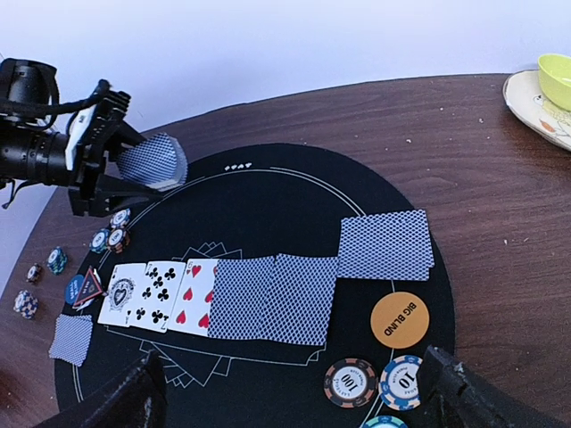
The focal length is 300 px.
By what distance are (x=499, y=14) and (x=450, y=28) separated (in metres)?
0.090

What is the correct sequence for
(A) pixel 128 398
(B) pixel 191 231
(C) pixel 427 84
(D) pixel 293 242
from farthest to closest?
1. (C) pixel 427 84
2. (B) pixel 191 231
3. (D) pixel 293 242
4. (A) pixel 128 398

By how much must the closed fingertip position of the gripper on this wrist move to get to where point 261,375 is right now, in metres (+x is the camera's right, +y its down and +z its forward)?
(-0.025, 0.085, 0.139)

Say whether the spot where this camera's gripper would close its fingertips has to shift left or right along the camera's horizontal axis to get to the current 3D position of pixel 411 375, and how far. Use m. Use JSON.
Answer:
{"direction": "right", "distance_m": 0.090}

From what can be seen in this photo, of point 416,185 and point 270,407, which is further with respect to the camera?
point 416,185

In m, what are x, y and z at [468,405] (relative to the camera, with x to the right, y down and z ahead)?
(0.049, 0.053, 0.061)

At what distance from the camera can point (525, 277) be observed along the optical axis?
209 mm

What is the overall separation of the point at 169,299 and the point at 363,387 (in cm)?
21.9

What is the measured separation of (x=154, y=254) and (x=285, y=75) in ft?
1.141

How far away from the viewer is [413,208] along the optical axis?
28.8 centimetres

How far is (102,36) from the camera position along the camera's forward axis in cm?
42.8

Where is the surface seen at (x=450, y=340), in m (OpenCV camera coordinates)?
(0.127, 0.102, 0.203)

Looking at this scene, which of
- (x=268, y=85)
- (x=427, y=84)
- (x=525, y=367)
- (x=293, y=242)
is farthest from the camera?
(x=268, y=85)

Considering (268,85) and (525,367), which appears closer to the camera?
(525,367)

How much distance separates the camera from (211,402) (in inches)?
8.83

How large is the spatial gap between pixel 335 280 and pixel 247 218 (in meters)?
0.131

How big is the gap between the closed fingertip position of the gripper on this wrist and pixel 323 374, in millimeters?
150

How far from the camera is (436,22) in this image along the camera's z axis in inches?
14.21

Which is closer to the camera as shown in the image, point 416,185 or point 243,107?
point 416,185

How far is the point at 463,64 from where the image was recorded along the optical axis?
1.314 ft

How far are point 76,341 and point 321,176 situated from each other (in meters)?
0.380

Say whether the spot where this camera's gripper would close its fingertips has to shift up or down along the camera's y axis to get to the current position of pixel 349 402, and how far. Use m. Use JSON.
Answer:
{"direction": "down", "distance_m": 0.089}

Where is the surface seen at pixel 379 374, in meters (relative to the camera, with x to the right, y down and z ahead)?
(0.070, 0.127, 0.205)

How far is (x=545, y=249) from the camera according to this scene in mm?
216

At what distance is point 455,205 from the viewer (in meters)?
0.278

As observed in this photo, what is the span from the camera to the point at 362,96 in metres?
0.434

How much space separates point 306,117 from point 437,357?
0.403 metres
